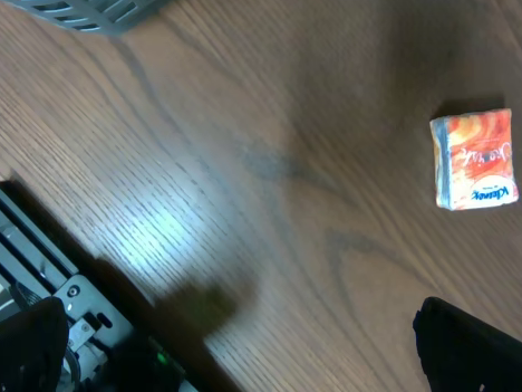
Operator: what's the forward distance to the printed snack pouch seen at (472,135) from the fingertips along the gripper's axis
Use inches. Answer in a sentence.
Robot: I'd say 7.5 inches.
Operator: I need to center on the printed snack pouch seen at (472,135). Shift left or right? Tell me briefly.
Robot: Right, as far as I can tell.
